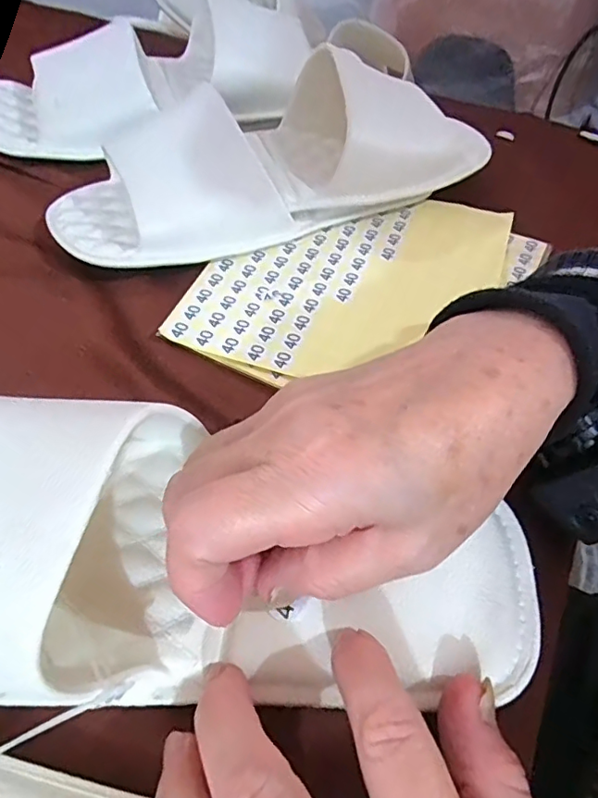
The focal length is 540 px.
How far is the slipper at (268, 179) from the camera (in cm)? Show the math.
Edge pixels: (47, 229), (441, 112)
Real size across the line of sight: about 25.3 cm
Size in the image = sqrt((441 - 47)^2 + (229 - 112)^2) = 411 px
Distance from the camera = focal length * real size / size in the image = 540 * 25.3 / 411 = 33.2 cm
